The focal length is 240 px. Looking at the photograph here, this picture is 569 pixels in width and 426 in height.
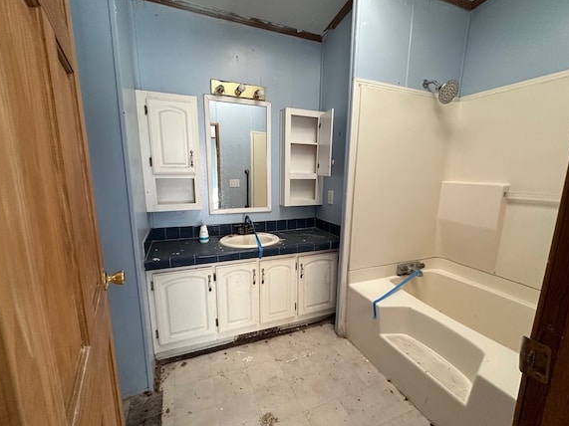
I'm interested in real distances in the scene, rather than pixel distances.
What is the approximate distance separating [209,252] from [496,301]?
2114 mm

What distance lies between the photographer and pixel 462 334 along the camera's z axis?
133 cm

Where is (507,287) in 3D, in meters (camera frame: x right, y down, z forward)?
(1.60, 0.54, 1.69)

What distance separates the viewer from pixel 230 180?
2159 mm

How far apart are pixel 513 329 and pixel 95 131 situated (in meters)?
2.76

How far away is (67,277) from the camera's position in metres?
0.46

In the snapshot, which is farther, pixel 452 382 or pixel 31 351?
pixel 452 382

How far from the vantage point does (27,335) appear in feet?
0.81

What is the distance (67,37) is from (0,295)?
714mm

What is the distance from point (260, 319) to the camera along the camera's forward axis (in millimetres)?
1930

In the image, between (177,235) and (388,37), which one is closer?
(388,37)

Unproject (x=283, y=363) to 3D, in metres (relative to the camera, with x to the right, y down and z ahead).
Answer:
(0.00, 1.09, 1.71)

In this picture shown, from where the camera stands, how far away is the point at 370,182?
182 cm

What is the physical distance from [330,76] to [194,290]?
6.96 ft

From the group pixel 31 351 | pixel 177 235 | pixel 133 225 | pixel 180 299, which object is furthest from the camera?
pixel 177 235

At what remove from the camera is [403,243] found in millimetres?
2004

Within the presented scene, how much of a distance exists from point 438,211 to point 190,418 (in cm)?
232

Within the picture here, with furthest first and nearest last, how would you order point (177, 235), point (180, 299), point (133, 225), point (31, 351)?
1. point (177, 235)
2. point (180, 299)
3. point (133, 225)
4. point (31, 351)

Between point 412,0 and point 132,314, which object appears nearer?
point 132,314

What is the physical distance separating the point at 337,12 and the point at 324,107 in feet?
2.30

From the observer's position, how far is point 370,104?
5.70ft

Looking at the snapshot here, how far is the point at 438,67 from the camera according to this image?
190 cm

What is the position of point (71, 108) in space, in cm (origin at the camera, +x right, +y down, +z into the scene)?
(-53, -26, 61)
